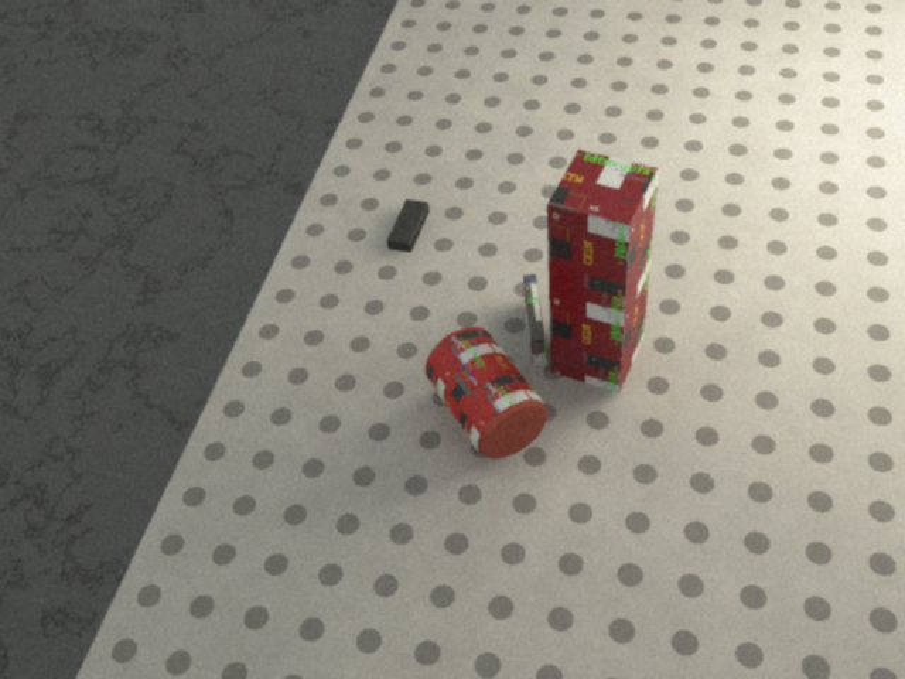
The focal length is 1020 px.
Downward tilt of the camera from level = 50 degrees
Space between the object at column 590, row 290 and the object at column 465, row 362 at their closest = 4.1 centimeters
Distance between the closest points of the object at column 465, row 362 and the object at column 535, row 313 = 3.0 centimeters
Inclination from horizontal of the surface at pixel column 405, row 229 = 1 degree
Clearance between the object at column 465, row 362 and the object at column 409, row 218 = 17.8 centimeters
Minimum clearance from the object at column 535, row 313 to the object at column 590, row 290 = 0.7 centimeters
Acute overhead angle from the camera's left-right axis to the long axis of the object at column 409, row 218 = 73 degrees
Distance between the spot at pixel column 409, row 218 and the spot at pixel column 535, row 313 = 21.9 centimeters
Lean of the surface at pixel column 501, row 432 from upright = 1 degree
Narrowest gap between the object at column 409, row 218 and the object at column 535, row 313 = 14.6 centimeters
